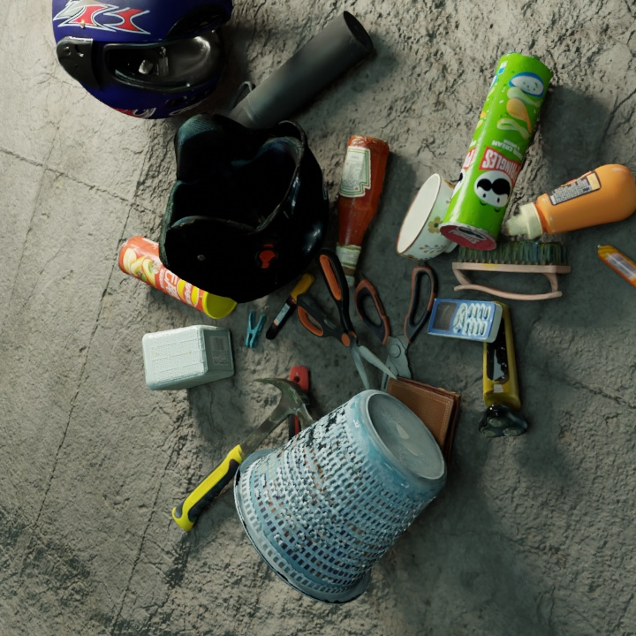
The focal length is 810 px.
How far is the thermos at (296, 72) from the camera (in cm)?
118.8
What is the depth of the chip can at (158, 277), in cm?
128.9
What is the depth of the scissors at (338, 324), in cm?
111.1
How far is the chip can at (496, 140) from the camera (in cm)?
97.9
